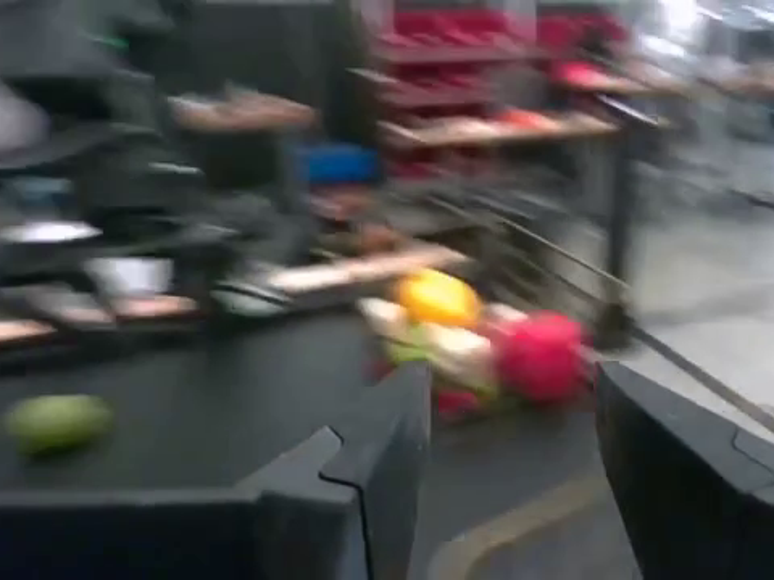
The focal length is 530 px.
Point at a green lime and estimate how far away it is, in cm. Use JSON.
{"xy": [54, 424], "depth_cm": 46.2}
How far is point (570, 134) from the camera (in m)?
4.08
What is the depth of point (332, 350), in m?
0.62
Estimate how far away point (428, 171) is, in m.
4.26
